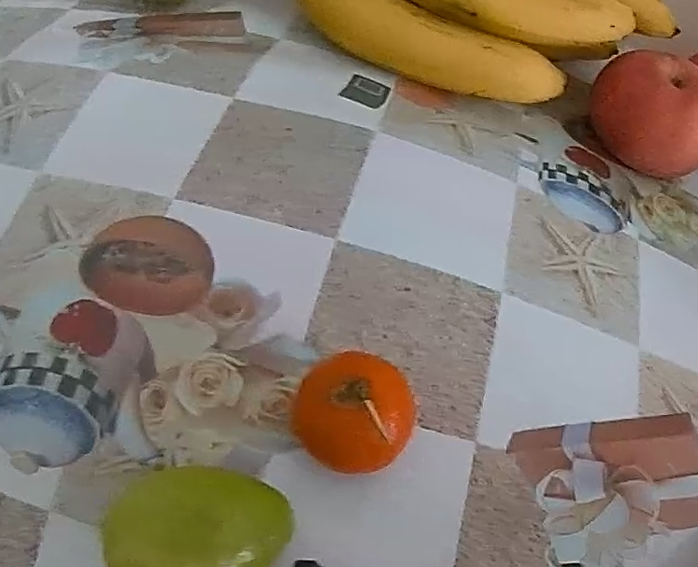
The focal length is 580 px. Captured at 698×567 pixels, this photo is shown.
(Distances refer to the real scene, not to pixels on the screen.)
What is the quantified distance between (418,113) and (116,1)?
194mm

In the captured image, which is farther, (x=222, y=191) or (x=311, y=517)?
(x=222, y=191)

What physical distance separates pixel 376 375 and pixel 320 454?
0.094ft

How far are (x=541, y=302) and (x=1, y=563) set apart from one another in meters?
0.221

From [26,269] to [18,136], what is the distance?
0.074 meters

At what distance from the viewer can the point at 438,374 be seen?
20.0 cm

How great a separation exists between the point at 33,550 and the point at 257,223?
0.461 ft

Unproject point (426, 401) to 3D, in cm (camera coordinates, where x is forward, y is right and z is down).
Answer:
(19.4, 2.7, 4.1)

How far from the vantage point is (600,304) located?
0.751ft

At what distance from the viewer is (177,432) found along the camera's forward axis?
177 millimetres

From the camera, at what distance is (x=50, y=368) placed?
0.180 meters

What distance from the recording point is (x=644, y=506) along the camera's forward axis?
7.33 inches

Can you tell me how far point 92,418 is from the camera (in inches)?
6.86

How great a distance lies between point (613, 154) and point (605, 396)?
14.5 centimetres

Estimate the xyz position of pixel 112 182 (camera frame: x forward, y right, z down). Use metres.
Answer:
(0.221, -0.097, -0.045)

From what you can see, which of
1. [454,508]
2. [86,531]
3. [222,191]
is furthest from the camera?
[222,191]

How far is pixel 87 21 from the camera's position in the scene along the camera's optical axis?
27.7cm

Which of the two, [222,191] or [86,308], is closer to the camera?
[86,308]

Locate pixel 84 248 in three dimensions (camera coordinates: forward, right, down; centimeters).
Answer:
(20.5, -10.1, -1.8)

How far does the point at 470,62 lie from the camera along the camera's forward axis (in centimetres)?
26.2

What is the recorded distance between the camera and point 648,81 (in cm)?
25.0

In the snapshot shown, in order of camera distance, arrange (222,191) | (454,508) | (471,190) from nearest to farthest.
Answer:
(454,508)
(222,191)
(471,190)

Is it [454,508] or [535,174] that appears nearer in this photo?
[454,508]
